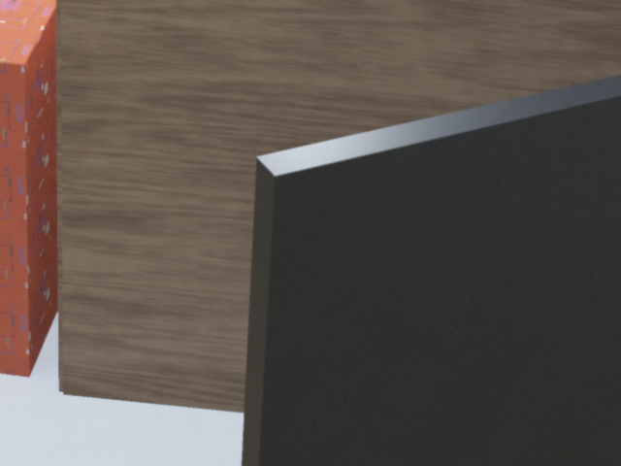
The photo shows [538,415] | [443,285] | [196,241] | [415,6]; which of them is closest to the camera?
[443,285]

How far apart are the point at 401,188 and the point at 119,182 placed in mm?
570

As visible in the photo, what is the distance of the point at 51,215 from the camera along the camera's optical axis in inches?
71.01

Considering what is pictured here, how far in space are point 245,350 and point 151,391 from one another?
0.090m

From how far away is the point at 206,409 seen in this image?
1.773 metres

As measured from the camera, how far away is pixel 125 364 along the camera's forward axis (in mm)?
1756

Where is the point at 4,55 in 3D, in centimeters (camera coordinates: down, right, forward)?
(-13.5, -23.3, 164.6)

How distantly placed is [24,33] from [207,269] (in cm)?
23.2

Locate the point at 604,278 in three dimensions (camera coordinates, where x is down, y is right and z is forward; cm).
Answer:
(2.6, 16.9, 124.1)

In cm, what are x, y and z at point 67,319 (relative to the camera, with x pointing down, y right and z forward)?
(7.0, -19.5, 173.8)

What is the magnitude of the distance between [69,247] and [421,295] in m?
0.581

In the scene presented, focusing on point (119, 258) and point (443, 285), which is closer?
point (443, 285)

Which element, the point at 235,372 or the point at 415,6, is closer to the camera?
the point at 415,6

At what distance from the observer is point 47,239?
5.893 feet

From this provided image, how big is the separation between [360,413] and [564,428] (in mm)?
156

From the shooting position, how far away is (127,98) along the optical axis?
1.623 metres

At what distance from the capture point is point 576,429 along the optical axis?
1.299m

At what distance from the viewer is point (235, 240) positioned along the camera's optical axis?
5.520ft

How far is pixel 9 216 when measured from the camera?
171.2cm

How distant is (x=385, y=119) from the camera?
161.3cm

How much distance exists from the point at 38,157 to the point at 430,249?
634 millimetres

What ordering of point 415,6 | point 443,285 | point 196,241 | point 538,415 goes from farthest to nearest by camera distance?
point 196,241 → point 415,6 → point 538,415 → point 443,285
